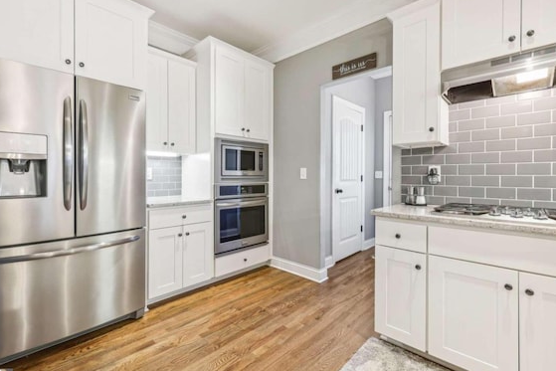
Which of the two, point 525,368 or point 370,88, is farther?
point 370,88

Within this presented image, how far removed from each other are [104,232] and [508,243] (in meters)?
2.50

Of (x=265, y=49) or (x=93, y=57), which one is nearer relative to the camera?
(x=93, y=57)

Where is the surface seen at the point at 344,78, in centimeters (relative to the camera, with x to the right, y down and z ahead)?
(68, -112, 280)

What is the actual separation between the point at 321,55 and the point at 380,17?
679 millimetres

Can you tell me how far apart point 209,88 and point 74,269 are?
1.97m

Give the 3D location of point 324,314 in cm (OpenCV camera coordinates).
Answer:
(39, 109, 234)

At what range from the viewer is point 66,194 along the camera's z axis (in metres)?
1.75

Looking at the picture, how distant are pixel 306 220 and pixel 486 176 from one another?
5.64 ft

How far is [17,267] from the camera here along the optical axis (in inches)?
62.3

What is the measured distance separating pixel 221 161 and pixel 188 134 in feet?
1.49

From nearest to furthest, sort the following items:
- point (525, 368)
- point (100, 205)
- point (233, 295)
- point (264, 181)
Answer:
1. point (525, 368)
2. point (100, 205)
3. point (233, 295)
4. point (264, 181)

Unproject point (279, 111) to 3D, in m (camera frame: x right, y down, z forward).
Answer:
(0.02, -0.94, 3.39)

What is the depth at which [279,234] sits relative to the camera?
3391 millimetres

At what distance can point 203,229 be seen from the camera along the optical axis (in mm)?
2702

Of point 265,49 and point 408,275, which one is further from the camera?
point 265,49

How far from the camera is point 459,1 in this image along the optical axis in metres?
1.77

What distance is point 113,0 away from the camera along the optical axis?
6.56 ft

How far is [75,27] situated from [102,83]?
0.41 meters

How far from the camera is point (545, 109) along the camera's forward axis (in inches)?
68.5

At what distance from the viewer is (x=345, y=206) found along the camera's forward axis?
3773 mm

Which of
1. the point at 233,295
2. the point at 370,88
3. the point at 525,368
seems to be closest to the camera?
the point at 525,368

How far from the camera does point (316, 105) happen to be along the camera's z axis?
3051mm
